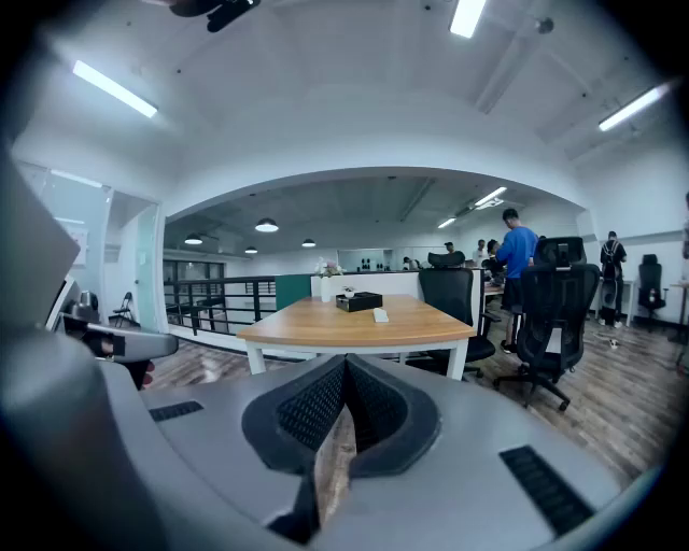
Operator: Camera-to-wooden table near (345,325) range? (in metres) Just the number.
Robot: 0.72
Operator: nearer the camera? the black box near (359,304) or point (484,293)
Robot: black box near (359,304)
Operator: Estimate the distance from the camera to point (378,321). (in metres) Just the number.
Robot: 0.74
Operator: Tell which is farther away: point (422,229) or point (437,200).
Robot: point (422,229)
Operator: How far is it from the wooden table near (345,325) over to the black box near (359,304)? (in metres) Just the number.
Robot: 0.27
Operator: Work out how far point (484,293) is from point (269,345). (in metres) Just the number.
Robot: 2.16
Operator: What is the depth value of point (269,345)? (in metres) Just the number.
Robot: 0.61
Operator: So is point (478,318) further from the camera than 3 metres, would you say?
Robot: No
